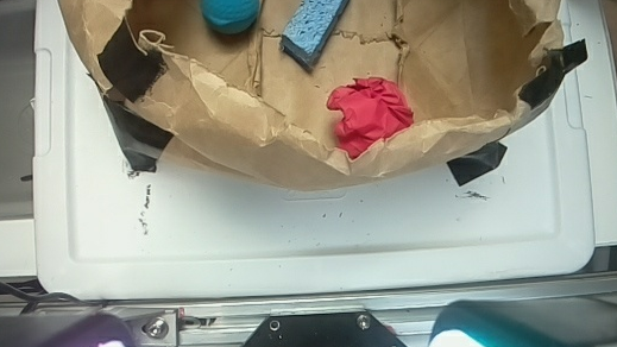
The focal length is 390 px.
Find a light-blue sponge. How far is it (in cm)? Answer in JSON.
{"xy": [325, 2], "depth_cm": 27.3}
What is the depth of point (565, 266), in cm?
27.1
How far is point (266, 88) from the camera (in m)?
0.289
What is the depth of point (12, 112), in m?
0.329
